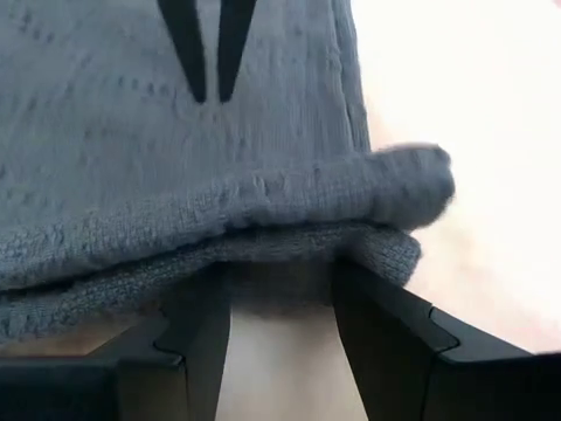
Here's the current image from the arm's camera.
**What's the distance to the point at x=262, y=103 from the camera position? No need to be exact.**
About 15 cm

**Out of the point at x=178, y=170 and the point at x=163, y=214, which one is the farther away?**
The point at x=178, y=170

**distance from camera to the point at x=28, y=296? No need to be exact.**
About 10 cm

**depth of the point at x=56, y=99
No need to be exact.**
About 13 cm

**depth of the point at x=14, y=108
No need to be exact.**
About 13 cm

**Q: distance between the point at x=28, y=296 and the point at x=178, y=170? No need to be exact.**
About 6 cm

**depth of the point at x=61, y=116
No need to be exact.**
About 13 cm

